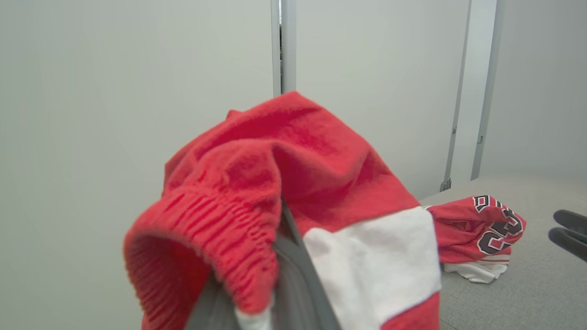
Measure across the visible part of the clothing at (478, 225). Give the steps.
True span ≈ 14.1 cm
Edges: (471, 196), (491, 281)
Span in pixels = √((491 - 471)² + (281 - 196)²) = 87 px
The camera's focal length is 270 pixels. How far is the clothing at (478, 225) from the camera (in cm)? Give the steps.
Distance = focal length × true span / span in pixels = 270 × 14.1 / 87 = 43.8 cm
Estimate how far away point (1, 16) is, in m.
0.402
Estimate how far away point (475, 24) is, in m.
1.199
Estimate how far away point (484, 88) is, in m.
1.238
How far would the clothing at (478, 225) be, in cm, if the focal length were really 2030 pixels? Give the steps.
Distance = focal length × true span / span in pixels = 2030 × 14.1 / 87 = 329.0 cm
